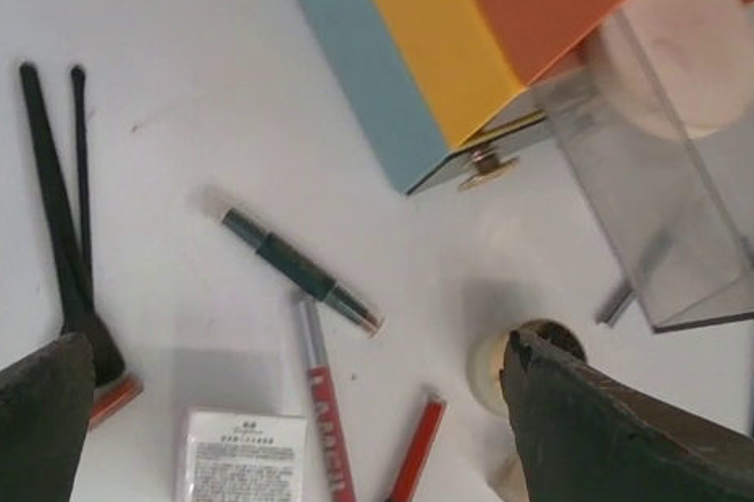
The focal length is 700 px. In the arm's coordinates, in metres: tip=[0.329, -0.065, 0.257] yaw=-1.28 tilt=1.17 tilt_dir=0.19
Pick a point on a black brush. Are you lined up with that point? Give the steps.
Black brush: pixel (75, 281)
Going straight down, the gripper lands at: (201, 411)
Error right in the picture ≈ -0.067 m
Error up in the picture ≈ 0.070 m
Picture right, in the arm's axes = (cos(yaw), sin(yaw)) = (cos(-1.28), sin(-1.28)) = (0.287, -0.958)
Picture up, in the arm's axes = (-sin(yaw), cos(yaw)) = (0.958, 0.287)
Move = error right × picture right + error up × picture up = -0.067 × (0.287, -0.958) + 0.070 × (0.958, 0.287) = (0.048, 0.084) m
Target = tip + move = (0.329, -0.065) + (0.048, 0.084) = (0.377, 0.019) m
Distance to move = √(0.048² + 0.084²) = 0.097 m
Lined up (within 0.02 m)? 0.097 ≥ 0.02, so no
